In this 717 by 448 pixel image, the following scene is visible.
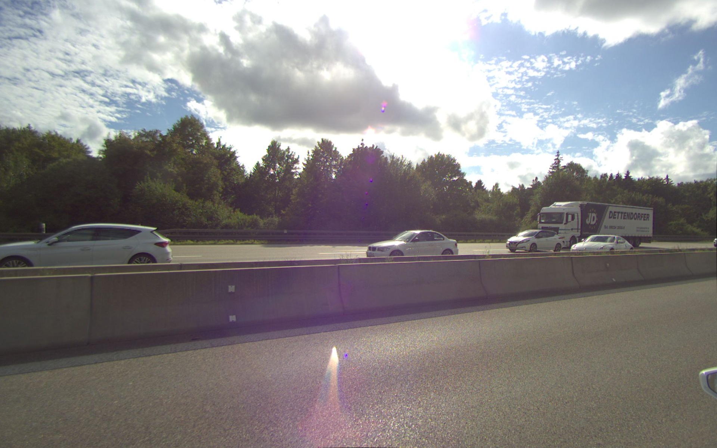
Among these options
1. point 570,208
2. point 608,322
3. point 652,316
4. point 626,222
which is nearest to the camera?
point 608,322

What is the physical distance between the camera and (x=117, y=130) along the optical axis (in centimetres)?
3201

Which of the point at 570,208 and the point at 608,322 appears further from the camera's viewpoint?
the point at 570,208

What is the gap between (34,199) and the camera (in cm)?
2792

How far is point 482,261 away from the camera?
829cm

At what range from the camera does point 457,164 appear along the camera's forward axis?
60.6m

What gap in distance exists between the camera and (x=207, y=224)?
31.3 metres

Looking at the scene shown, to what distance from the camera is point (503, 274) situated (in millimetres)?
8573

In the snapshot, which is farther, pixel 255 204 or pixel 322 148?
pixel 255 204

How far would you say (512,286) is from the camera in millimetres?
8510

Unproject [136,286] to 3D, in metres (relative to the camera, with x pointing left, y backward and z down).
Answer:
(2.99, -4.89, 0.76)

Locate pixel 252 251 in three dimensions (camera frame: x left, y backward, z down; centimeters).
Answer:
(557, -1877, 122)

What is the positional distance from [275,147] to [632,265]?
48.7 meters

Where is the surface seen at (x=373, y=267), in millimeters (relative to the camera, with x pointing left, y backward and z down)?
(-233, -6810, 721)

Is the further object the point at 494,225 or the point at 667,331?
the point at 494,225

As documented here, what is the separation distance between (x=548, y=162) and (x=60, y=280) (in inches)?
3349

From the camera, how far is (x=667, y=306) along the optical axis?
7.13 meters

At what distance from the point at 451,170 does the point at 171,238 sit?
53.2m

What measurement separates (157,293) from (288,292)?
6.04ft

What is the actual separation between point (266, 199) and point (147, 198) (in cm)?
2415

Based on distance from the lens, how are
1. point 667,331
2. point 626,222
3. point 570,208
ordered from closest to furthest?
point 667,331, point 570,208, point 626,222

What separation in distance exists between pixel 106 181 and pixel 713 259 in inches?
1468

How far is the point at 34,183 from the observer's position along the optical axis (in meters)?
28.3
